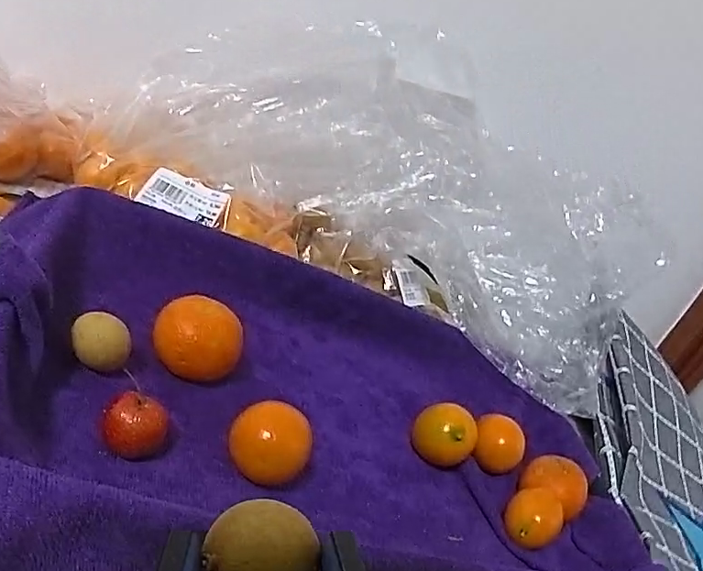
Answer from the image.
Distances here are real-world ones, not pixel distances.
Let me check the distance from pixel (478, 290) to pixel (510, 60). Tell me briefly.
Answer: Looks like 22.4 centimeters.
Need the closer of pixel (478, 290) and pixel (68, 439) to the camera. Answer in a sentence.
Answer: Pixel (68, 439) is nearer the lens.
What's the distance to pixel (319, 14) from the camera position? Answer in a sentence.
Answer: That's 42.3 centimeters.
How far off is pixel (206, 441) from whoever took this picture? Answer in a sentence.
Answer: Its depth is about 21.0 centimeters.
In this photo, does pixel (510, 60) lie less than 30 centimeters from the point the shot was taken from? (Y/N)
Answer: N
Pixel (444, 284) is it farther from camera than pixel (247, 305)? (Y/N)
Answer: Y
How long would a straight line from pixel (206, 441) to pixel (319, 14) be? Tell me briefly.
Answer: Roughly 35.7 centimeters.
